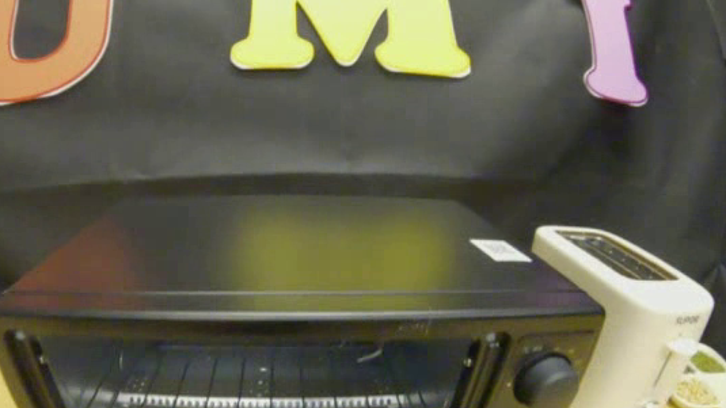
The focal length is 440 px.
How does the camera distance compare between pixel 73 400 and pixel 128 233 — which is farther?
pixel 128 233

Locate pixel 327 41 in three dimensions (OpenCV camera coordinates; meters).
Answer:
(-0.039, -0.270, 0.598)

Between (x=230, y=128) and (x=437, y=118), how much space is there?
0.287 meters

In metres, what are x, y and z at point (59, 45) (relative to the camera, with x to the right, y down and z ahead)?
(-0.415, -0.303, 0.505)

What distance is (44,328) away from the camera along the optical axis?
15.9 cm

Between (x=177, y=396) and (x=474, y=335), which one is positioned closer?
(x=474, y=335)

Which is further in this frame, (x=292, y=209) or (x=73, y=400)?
(x=292, y=209)

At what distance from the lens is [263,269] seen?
8.81 inches

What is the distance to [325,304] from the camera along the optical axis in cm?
19.1

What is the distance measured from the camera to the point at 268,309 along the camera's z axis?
0.181 metres

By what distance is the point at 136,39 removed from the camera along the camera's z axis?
53.6 cm

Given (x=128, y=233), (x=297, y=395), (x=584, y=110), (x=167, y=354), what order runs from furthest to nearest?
1. (x=584, y=110)
2. (x=167, y=354)
3. (x=297, y=395)
4. (x=128, y=233)

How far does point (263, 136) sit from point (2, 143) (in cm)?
39.3

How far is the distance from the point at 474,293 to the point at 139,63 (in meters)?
0.560

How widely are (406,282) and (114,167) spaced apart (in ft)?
1.600

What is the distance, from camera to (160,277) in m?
0.206

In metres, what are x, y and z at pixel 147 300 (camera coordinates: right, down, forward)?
(-0.097, 0.047, 0.179)

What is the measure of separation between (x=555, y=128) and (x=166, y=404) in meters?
0.684

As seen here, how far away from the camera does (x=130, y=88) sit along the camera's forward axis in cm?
53.9

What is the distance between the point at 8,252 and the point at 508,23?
2.884ft

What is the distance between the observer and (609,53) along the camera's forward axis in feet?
2.195

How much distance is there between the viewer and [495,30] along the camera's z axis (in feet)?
2.112

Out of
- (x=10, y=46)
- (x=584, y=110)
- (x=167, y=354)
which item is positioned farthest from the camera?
(x=584, y=110)
